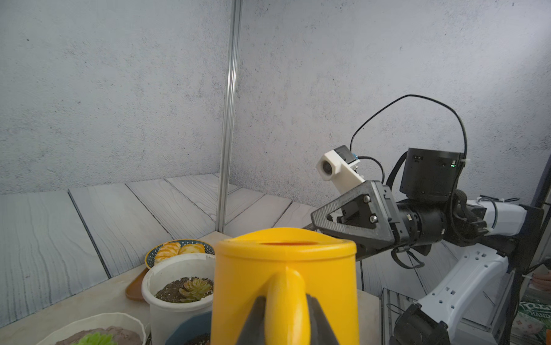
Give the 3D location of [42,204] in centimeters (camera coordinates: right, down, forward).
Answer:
(-51.1, 6.7, 46.1)

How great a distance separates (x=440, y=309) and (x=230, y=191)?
0.791 m

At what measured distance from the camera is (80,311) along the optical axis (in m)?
0.454

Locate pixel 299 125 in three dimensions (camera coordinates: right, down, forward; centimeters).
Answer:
(9.4, -16.4, 79.7)

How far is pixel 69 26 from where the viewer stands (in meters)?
0.461

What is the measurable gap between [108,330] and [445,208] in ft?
1.659

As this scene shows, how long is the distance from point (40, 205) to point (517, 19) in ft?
3.900

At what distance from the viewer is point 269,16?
31.88 inches

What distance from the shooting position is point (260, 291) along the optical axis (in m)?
0.091

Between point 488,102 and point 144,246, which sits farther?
point 144,246

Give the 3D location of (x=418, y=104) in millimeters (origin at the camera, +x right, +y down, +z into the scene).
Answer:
(432, -191, 624)

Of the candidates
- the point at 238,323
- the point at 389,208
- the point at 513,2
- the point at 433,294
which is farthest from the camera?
the point at 513,2

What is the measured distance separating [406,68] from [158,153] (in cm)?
81.3

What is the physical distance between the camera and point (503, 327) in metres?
0.490

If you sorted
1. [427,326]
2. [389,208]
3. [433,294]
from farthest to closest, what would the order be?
1. [433,294]
2. [427,326]
3. [389,208]

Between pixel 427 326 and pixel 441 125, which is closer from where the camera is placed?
pixel 427 326

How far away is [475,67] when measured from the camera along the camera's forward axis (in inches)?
22.06

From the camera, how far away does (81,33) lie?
47.9 cm

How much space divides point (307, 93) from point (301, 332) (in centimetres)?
78.3

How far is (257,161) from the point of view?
0.888 meters

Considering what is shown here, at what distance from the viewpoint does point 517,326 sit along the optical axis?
1.671 feet

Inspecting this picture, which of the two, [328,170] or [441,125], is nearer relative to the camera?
[328,170]

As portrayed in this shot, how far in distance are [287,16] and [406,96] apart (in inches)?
19.42
